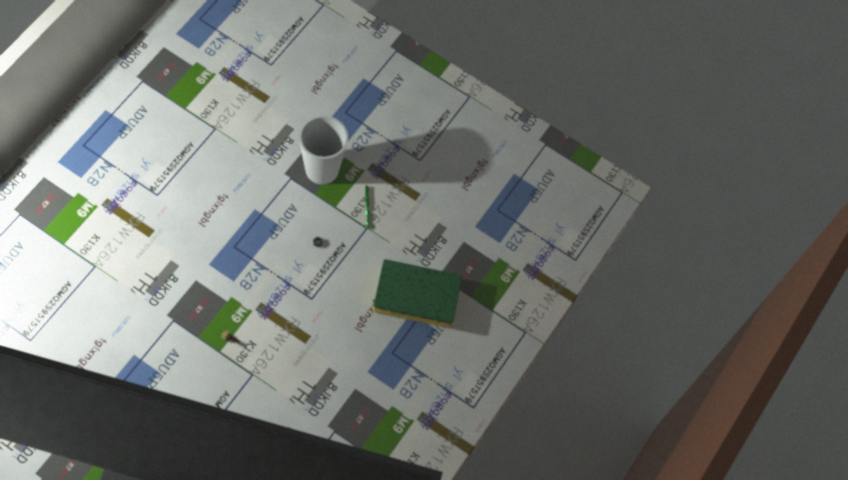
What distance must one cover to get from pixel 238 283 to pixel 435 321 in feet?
0.92

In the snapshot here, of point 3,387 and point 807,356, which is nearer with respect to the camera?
point 3,387

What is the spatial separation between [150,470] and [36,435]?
0.14 m

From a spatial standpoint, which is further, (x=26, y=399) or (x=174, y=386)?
(x=174, y=386)

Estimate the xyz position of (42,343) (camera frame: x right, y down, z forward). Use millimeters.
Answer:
(-514, 139, 1830)

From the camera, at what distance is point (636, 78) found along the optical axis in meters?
3.05

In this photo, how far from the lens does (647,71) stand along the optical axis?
306.2cm

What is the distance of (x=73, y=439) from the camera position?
4.992 ft

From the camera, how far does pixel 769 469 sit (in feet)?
8.87

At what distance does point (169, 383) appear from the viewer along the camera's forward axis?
1823 mm

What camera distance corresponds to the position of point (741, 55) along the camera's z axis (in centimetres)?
310.2

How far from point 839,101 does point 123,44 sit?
67.68 inches

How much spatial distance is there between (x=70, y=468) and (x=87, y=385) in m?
0.51

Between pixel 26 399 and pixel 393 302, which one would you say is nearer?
pixel 26 399

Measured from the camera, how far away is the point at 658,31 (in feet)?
10.20

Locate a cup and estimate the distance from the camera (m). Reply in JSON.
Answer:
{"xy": [323, 143], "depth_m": 1.952}

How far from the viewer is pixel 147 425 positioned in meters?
1.38

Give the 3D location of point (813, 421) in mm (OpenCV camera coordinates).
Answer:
(789, 368, 2753)
